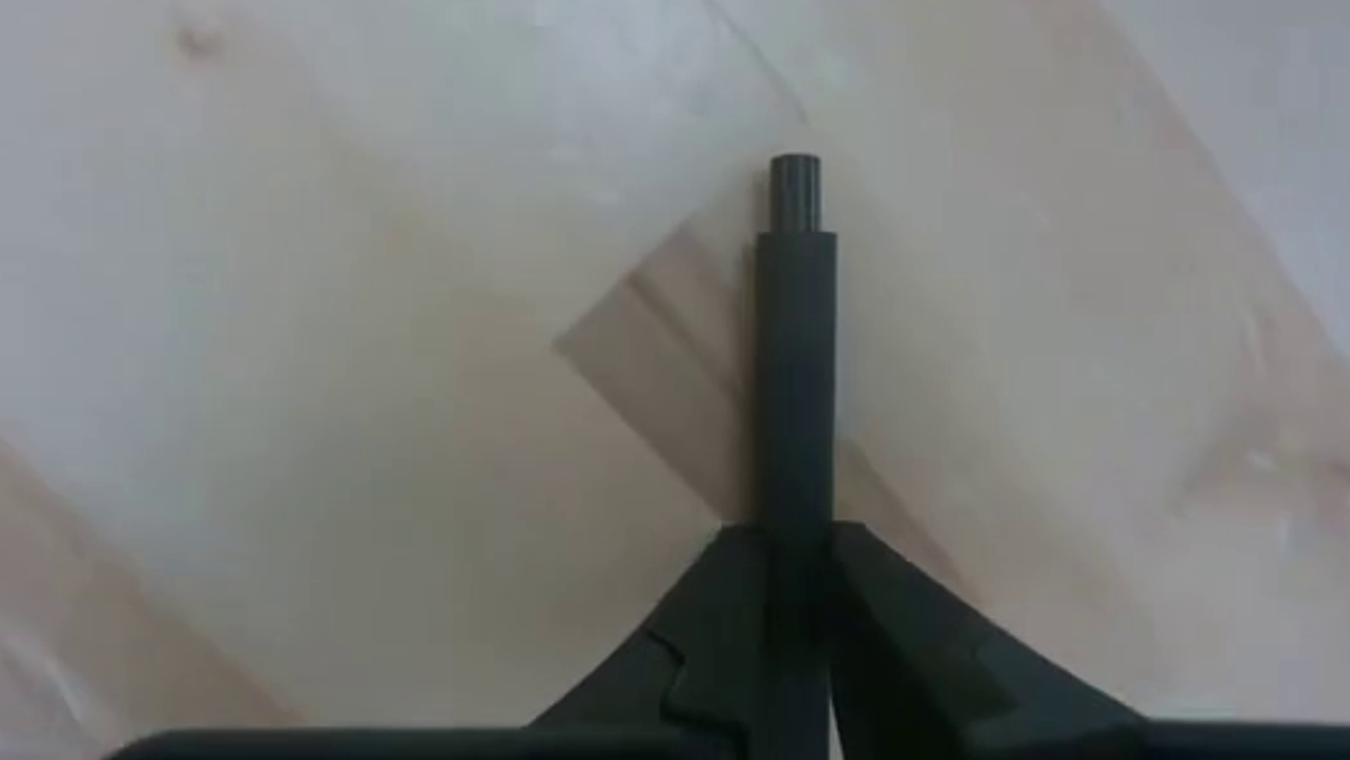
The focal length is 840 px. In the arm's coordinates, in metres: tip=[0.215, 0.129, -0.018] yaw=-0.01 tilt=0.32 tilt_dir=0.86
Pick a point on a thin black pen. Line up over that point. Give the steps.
Thin black pen: at (797, 369)
Where the gripper would land: (784, 555)
Error right in the picture ≈ -0.001 m
Error up in the picture ≈ 0.024 m
Picture right, in the arm's axes = (cos(yaw), sin(yaw)) = (cos(-0.01), sin(-0.01)) = (1.000, -0.010)
Picture up, in the arm's axes = (-sin(yaw), cos(yaw)) = (0.010, 1.000)
Move = error right * picture right + error up * picture up = -0.001 * (1.000, -0.010) + 0.024 * (0.010, 1.000) = (-0.001, 0.024) m
New position = tip + move = (0.215, 0.129) + (-0.001, 0.024) = (0.214, 0.153) m
Distance to move = sqrt((-0.001)^2 + 0.024^2) = 0.024 m
Lined up already (within 0.02 m)? 0.024 >= 0.02, so no
